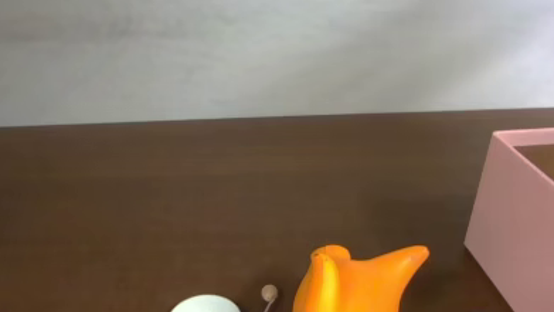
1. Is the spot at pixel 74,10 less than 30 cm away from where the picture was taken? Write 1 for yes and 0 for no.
0
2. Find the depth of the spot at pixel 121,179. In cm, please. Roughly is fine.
48 cm
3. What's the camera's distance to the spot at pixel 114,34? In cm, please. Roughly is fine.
57 cm
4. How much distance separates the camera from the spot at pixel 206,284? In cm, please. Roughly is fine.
35 cm
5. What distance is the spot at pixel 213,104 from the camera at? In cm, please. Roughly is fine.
62 cm
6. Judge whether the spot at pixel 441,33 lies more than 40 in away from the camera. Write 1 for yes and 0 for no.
0
